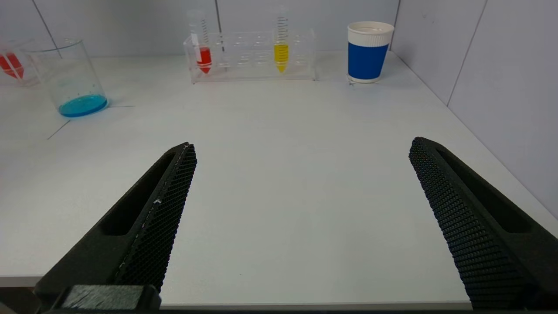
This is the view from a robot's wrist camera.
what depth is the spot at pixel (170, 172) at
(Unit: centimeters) 10 centimeters
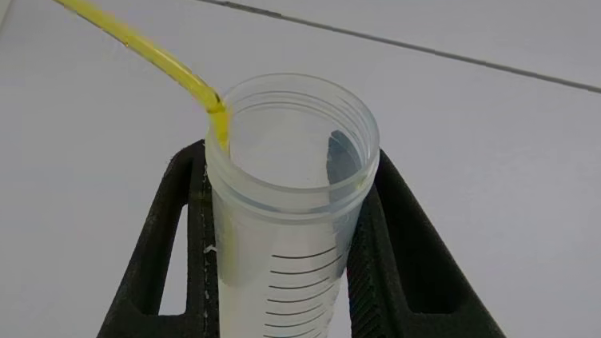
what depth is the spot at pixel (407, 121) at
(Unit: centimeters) 39 centimeters
